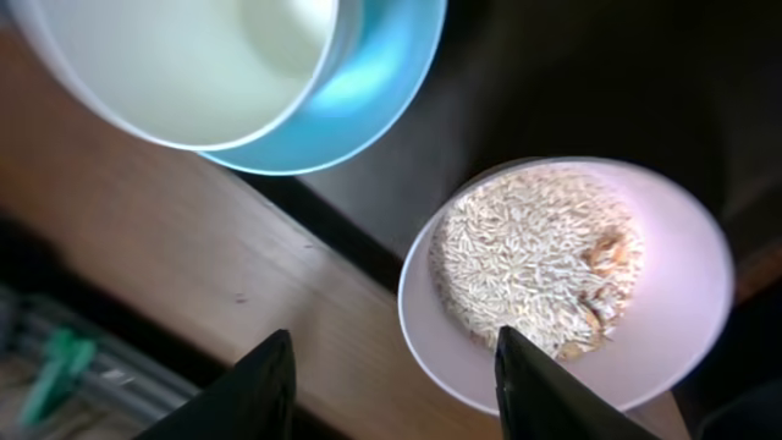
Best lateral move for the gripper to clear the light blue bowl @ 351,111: right.
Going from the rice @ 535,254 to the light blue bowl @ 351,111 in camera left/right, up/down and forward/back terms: 3.4 in to the left, 2.4 in up and 1.3 in back.
